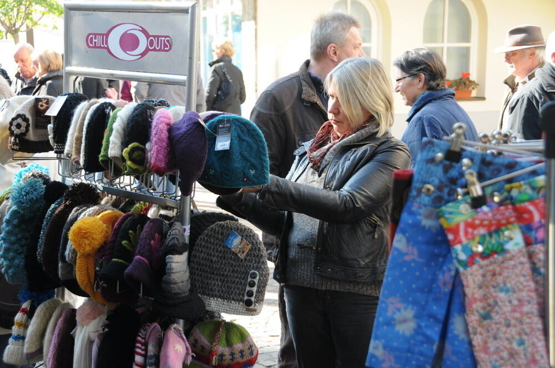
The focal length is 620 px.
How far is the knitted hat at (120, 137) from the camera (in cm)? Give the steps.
Edge pixels: (136, 103), (122, 171)
Real span ≈ 24.0 cm
Apparent span = √((136 - 122)² + (171 - 103)²) = 69 px
Depth = focal length · real span / apparent span = 620 · 24.0 / 69 = 215.7 cm
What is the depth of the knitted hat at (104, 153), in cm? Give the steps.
Edge pixels: (113, 110), (113, 178)
Real span ≈ 23.8 cm
Apparent span = 178 - 110 = 68 px
Depth = focal length · real span / apparent span = 620 · 23.8 / 68 = 217.0 cm
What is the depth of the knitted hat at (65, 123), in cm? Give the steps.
Edge pixels: (81, 93), (54, 153)
Real span ≈ 25.7 cm
Apparent span = √((81 - 54)² + (153 - 93)²) = 66 px
Depth = focal length · real span / apparent span = 620 · 25.7 / 66 = 241.4 cm
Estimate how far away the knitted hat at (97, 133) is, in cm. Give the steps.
Edge pixels: (103, 101), (90, 173)
Real span ≈ 26.5 cm
Apparent span = √((103 - 90)² + (173 - 101)²) = 73 px
Depth = focal length · real span / apparent span = 620 · 26.5 / 73 = 225.1 cm
